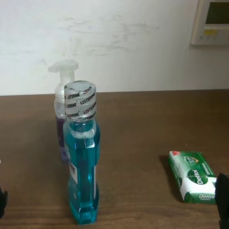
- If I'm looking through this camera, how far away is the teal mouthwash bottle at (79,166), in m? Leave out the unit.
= 0.21
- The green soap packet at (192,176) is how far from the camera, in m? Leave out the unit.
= 0.30
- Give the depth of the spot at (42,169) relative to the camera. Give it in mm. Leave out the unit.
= 338
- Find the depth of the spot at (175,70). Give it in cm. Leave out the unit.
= 65
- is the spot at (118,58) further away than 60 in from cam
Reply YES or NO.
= NO
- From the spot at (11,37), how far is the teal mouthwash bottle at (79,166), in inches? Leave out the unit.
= 18
